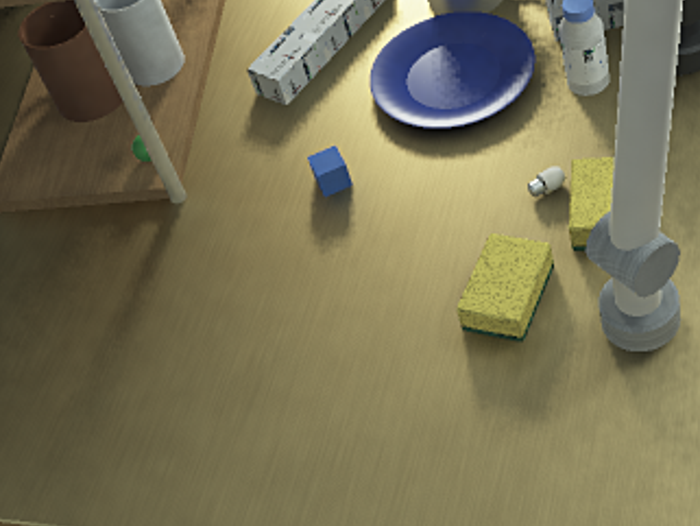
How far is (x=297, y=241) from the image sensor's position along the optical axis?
1374mm

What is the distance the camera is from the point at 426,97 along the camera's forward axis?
57.37 inches

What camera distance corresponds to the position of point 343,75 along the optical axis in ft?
4.97

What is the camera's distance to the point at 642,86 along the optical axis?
101.0 cm

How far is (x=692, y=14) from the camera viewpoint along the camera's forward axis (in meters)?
1.34

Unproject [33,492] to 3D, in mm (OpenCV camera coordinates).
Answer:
(-273, 198, 1257)

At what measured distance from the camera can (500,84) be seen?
4.726 ft

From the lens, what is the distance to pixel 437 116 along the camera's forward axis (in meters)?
1.43

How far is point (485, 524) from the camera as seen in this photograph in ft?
3.71

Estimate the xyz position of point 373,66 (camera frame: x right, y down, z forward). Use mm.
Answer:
(25, -208, 1489)

